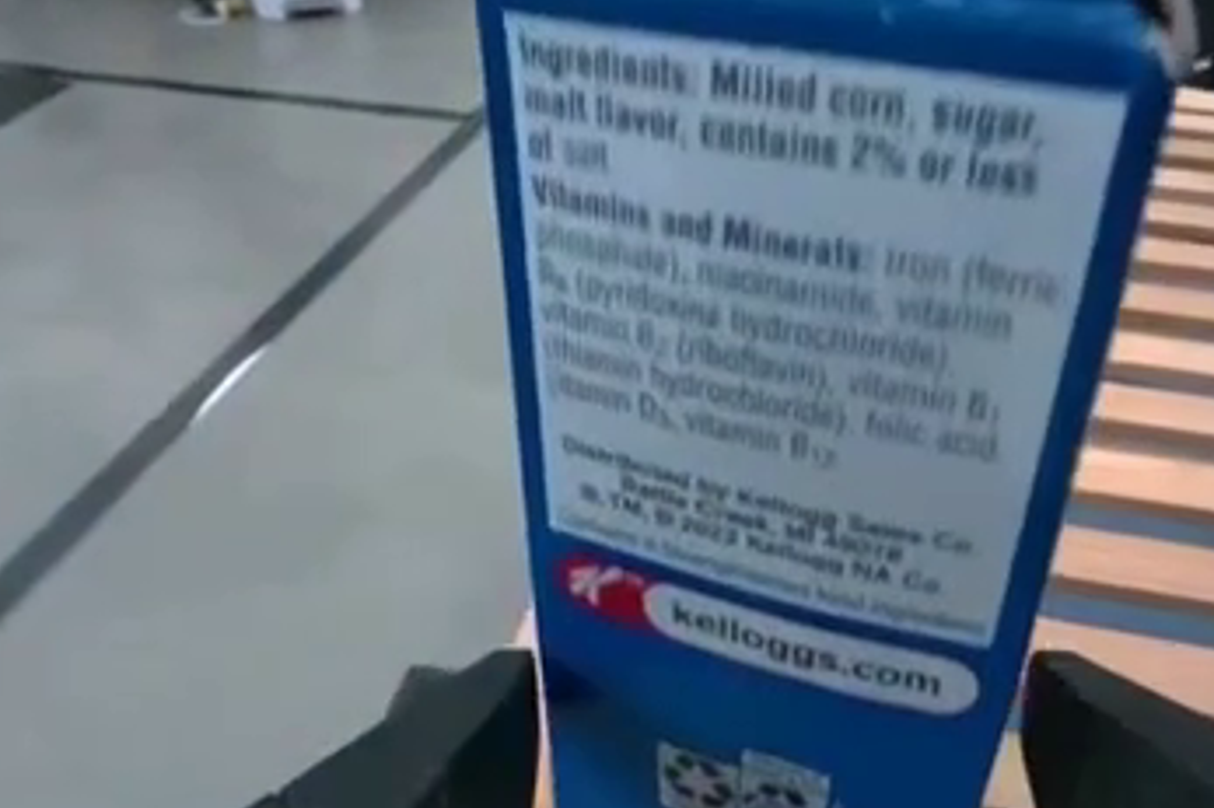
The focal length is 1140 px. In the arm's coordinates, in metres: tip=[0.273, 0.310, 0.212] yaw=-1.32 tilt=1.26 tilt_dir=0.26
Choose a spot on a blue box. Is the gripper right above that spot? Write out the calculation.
Blue box: pixel (830, 68)
Where the gripper would land: (786, 698)
Offset right in the image: about 0.000 m
Offset up in the image: about -0.006 m (measured in the arm's xy plane; from this camera angle, the point appears above the landing spot)
Image right, in the arm's axes = (cos(yaw), sin(yaw)) = (cos(-1.32), sin(-1.32)) = (0.248, -0.969)
Image up, in the arm's axes = (-sin(yaw), cos(yaw)) = (0.969, 0.248)
Move = offset right * image right + offset up * image up = 0.000 * (0.248, -0.969) + (-0.006) * (0.969, 0.248) = (-0.006, -0.001) m
New position = tip + move = (0.273, 0.310) + (-0.006, -0.001) = (0.267, 0.309) m
Distance to move = sqrt((-0.006)^2 + (-0.001)^2) = 0.006 m
Lined up (within 0.02 m)? 0.006 < 0.02, so yes
